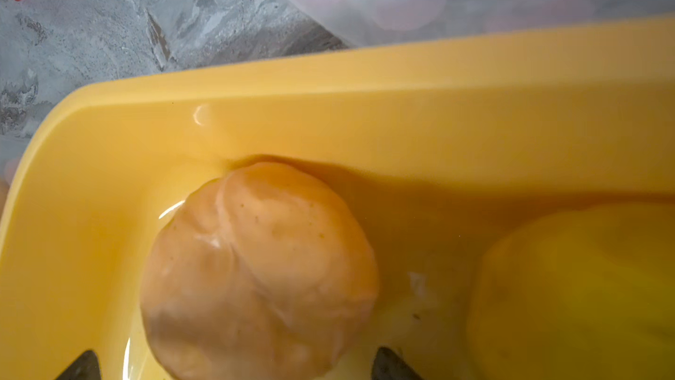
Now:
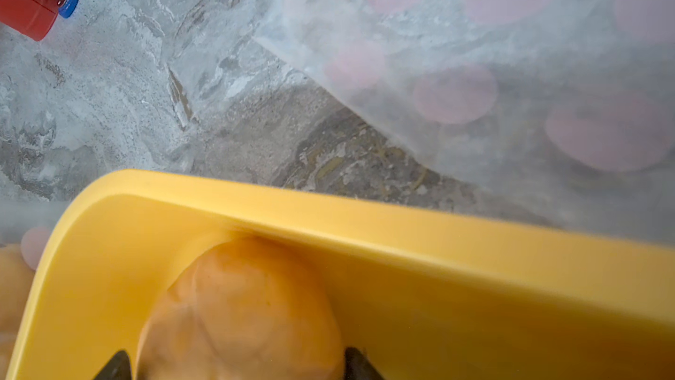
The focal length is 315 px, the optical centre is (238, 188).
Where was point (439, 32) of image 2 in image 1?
out of view
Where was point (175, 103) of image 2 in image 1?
[154, 45]
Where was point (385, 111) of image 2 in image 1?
[348, 29]
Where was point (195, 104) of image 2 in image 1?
[172, 44]
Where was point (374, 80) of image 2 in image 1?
[339, 1]
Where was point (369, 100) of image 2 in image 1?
[334, 15]
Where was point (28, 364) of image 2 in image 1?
[7, 267]
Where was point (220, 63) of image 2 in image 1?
[197, 2]
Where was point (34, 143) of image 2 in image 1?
[17, 102]
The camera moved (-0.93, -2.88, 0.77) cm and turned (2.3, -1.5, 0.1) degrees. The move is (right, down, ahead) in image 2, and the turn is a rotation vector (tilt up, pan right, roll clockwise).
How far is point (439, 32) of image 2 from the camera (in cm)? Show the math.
Match in image 1: out of view, so can't triangulate
Estimated depth ≈ 12.1 cm
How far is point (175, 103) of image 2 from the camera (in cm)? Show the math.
Match in image 1: (154, 45)
Lens distortion: small, but non-square pixels can throw off triangulation
Estimated depth ≈ 21.2 cm
